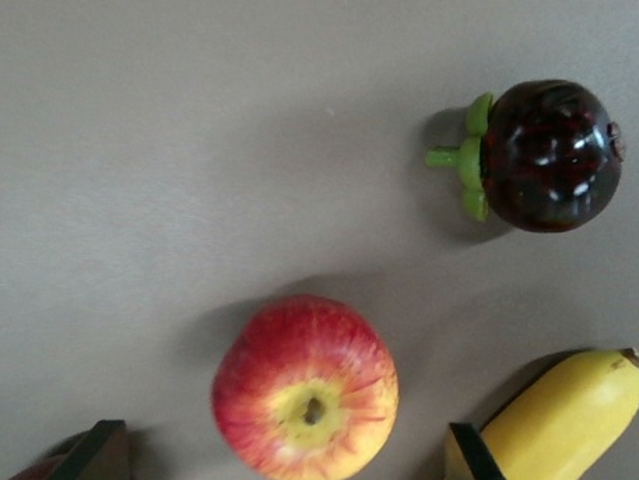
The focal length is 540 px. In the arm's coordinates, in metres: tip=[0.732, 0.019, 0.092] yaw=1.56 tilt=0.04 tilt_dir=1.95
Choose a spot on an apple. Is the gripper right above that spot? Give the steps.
Apple: pixel (305, 395)
Where the gripper would land: (288, 410)
Offset right in the picture ≈ 0.006 m
Offset up in the picture ≈ 0.005 m
Picture right, in the arm's axes = (cos(yaw), sin(yaw)) = (cos(1.56), sin(1.56)) = (0.011, 1.000)
Picture up, in the arm's axes = (-sin(yaw), cos(yaw)) = (-1.000, 0.011)
Move = offset right × picture right + offset up × picture up = 0.006 × (0.011, 1.000) + 0.005 × (-1.000, 0.011) = (-0.005, 0.006) m
Goal = tip + move = (0.732, 0.019) + (-0.005, 0.006) = (0.727, 0.025) m
Length of the move = √((-0.005)² + 0.006²) = 0.008 m
Lined up (within 0.02 m)? 0.008 < 0.02, so yes
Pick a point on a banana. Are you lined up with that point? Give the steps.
Banana: pixel (557, 428)
Where the gripper would land: (288, 410)
Offset right in the picture ≈ 0.115 m
Offset up in the picture ≈ -0.024 m
Picture right, in the arm's axes = (cos(yaw), sin(yaw)) = (cos(1.56), sin(1.56)) = (0.011, 1.000)
Picture up, in the arm's axes = (-sin(yaw), cos(yaw)) = (-1.000, 0.011)
Move = offset right × picture right + offset up × picture up = 0.115 × (0.011, 1.000) + (-0.024) × (-1.000, 0.011) = (0.025, 0.115) m
Goal = tip + move = (0.732, 0.019) + (0.025, 0.115) = (0.757, 0.134) m
Length of the move = √(0.025² + 0.115²) = 0.118 m
Lined up (within 0.02 m)? 0.118 ≥ 0.02, so no
